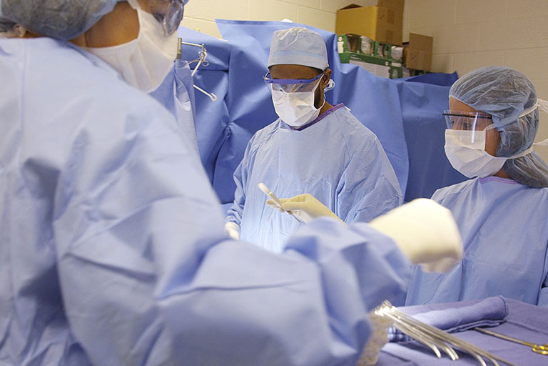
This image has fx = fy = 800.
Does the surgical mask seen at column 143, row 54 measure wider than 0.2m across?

No.

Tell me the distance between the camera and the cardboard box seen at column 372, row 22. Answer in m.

3.38

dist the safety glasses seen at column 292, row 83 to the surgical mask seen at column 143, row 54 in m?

0.93

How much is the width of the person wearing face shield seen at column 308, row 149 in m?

0.43

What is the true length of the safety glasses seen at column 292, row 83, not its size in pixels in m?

0.17

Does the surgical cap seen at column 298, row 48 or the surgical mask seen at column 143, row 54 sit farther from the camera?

surgical cap

